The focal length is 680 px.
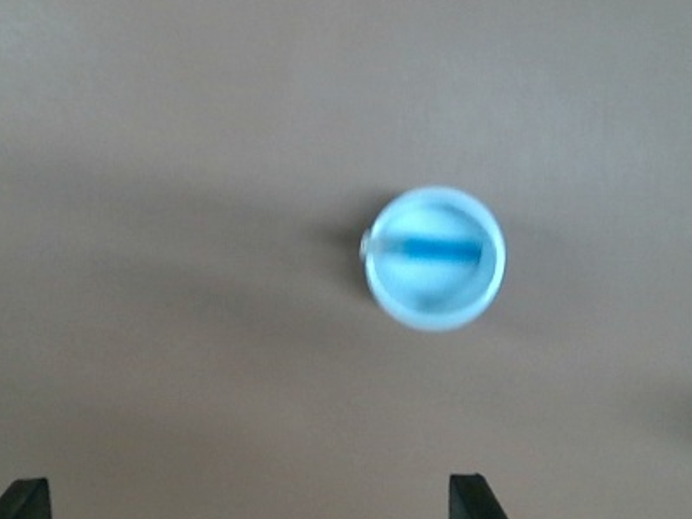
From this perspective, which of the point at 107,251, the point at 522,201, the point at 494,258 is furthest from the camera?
the point at 107,251

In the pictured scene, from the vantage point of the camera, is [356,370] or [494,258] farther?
[356,370]

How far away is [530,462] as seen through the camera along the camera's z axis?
1.838 feet

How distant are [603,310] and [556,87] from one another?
6.91 inches

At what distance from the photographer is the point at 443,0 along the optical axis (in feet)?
1.693

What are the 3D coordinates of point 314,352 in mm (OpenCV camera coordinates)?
(-27, 77, 563)

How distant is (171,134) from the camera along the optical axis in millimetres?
548

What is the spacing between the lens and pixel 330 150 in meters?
0.539

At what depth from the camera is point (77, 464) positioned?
59.7 centimetres

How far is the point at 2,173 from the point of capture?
565 millimetres

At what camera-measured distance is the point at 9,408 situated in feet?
1.953

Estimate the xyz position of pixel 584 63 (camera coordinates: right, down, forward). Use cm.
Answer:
(17.8, -14.7, 51.4)

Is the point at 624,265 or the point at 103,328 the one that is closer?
the point at 624,265

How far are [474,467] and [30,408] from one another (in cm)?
39.3

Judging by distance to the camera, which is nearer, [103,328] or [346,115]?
[346,115]

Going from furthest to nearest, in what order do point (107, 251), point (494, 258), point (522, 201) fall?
point (107, 251) > point (522, 201) > point (494, 258)

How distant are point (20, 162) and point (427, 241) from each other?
354 millimetres

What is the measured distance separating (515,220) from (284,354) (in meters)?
0.215

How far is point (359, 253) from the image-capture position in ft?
1.799

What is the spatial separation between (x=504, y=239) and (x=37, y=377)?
421mm

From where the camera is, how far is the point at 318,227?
54.8 cm

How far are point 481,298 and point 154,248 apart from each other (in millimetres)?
277

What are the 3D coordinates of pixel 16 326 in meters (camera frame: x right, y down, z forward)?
(-0.295, 0.060, 0.584)
